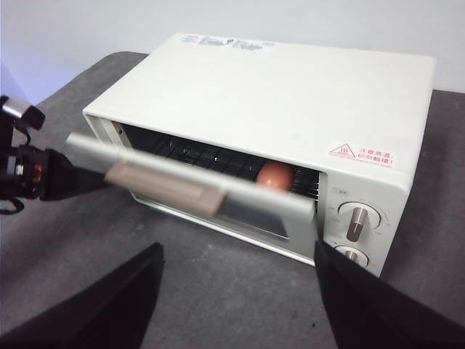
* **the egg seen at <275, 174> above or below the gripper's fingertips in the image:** above
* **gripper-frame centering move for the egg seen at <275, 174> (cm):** right by 4.3; down by 7.1
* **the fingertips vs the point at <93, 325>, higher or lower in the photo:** higher
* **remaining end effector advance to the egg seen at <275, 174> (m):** 0.259
